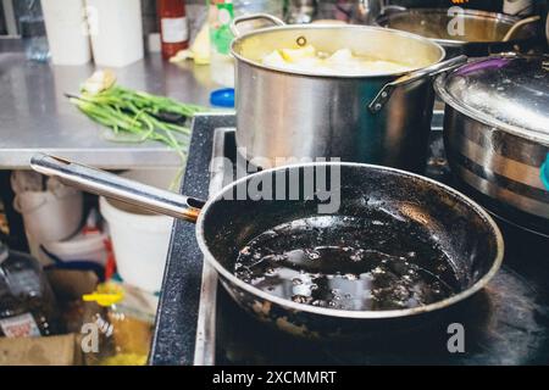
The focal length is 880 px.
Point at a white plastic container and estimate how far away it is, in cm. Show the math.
Pixel: (139, 234)
Edge pixels: (140, 171), (140, 288)
Size in the image = 288 − 171 = 117 px
Actual size ≈ 22.1 cm
Depth = focal length × actual size ÷ size in the image = 880 × 22.1 ÷ 117 = 166.2 cm
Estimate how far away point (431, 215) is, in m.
0.990
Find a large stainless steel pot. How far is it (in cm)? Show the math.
Pixel: (334, 98)
Edge pixels: (237, 95), (432, 100)
Size in the image = √((432 − 237)² + (100 − 95)²) = 195 px
Actual size ≈ 23.1 cm
Depth = focal length × actual size ÷ size in the image = 880 × 23.1 ÷ 195 = 104.2 cm
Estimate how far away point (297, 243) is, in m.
0.972
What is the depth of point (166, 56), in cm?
197.5
